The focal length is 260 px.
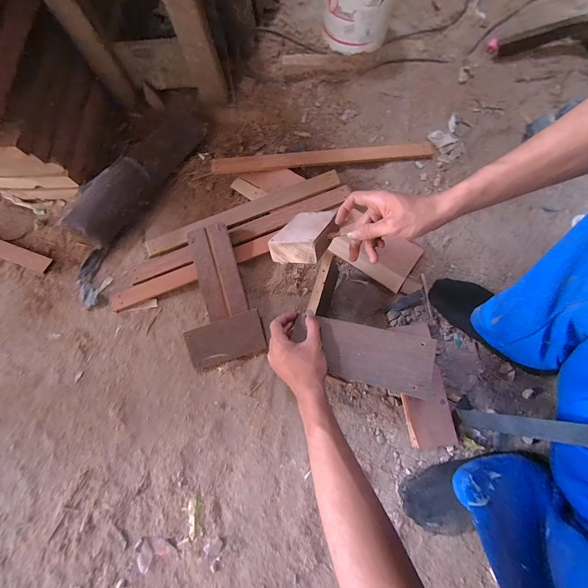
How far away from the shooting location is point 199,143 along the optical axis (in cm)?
64.9

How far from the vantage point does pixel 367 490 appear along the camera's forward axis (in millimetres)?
254

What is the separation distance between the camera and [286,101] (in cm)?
69.8

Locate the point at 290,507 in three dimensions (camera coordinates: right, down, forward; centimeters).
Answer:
(-0.6, 36.8, 44.8)

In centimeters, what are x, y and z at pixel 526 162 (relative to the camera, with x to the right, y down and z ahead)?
(25.5, -14.5, 28.6)

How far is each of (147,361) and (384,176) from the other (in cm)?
66.3

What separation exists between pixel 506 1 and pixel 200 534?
61.26 inches

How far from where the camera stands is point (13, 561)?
0.44 m

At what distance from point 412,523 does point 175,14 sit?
1.02 meters

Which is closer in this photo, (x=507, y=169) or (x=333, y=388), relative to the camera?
(x=507, y=169)

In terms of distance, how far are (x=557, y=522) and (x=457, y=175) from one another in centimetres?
64.5

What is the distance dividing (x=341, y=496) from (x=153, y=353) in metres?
0.43

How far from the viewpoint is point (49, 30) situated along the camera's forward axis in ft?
1.70

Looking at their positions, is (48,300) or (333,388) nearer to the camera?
(333,388)

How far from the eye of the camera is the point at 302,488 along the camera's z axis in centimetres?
45.5

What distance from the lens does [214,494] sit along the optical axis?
0.46 m

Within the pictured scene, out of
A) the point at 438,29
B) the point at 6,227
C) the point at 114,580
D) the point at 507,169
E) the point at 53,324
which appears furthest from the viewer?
the point at 438,29

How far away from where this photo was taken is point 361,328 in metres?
0.40

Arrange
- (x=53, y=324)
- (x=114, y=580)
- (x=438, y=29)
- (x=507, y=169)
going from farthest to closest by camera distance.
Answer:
1. (x=438, y=29)
2. (x=53, y=324)
3. (x=114, y=580)
4. (x=507, y=169)

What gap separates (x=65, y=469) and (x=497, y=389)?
2.640 feet

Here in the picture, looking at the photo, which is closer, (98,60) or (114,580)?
(114,580)

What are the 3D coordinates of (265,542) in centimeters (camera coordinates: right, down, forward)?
(-4.8, 41.8, 43.7)

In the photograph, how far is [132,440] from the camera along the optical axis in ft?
1.58
